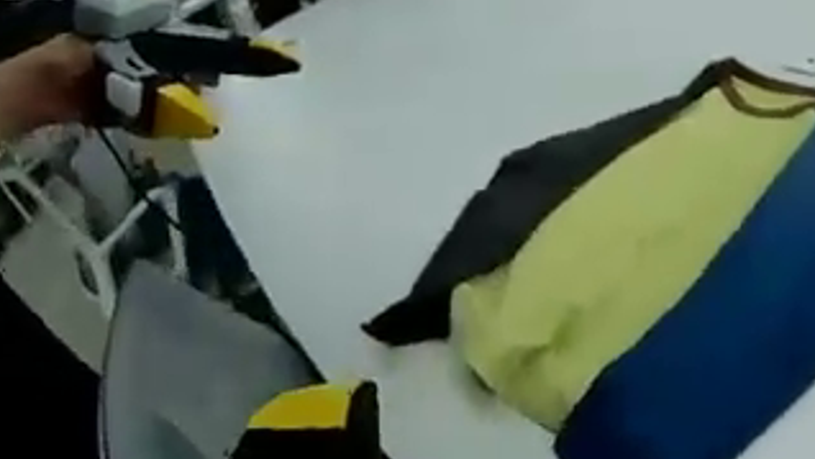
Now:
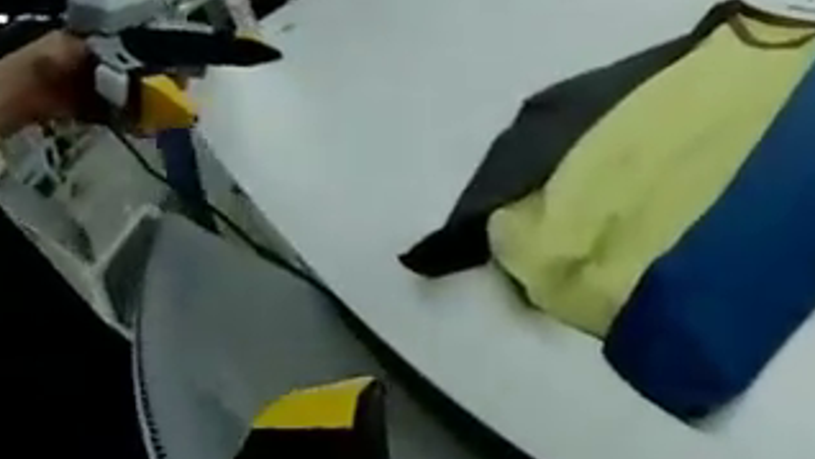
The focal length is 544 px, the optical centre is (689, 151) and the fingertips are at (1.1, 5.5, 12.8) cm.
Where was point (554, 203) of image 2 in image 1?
[518, 285]
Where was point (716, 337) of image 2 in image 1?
[672, 441]
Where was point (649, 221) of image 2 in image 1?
[615, 311]
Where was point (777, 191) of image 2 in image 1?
[750, 286]
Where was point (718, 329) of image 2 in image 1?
[676, 433]
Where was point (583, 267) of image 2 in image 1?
[541, 357]
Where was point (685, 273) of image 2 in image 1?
[646, 372]
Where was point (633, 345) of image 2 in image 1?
[585, 446]
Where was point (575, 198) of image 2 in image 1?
[539, 281]
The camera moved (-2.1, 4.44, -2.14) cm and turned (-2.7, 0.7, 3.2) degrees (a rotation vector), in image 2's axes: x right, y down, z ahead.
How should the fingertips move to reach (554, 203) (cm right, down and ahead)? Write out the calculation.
Same point in image 1: (518, 285)
Lens distortion: too large to triangulate
Depth ≈ 36.1 cm
Right of the camera ≈ -9.2 cm
Down from the camera ≈ 3.6 cm
Offset = (right, down, depth) − fingertips = (-9.2, 3.6, 36.1) − (1.1, 5.5, 12.8) = (-10.3, -1.9, 23.3) cm
Between the fingers? no
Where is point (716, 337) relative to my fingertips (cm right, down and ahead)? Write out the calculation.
Same point in image 1: (672, 441)
Lens distortion: too large to triangulate
Depth ≈ 28.9 cm
Right of the camera ≈ 1.5 cm
Down from the camera ≈ 10.3 cm
Offset = (right, down, depth) − fingertips = (1.5, 10.3, 28.9) − (1.1, 5.5, 12.8) = (0.4, 4.8, 16.1) cm
Between the fingers? no
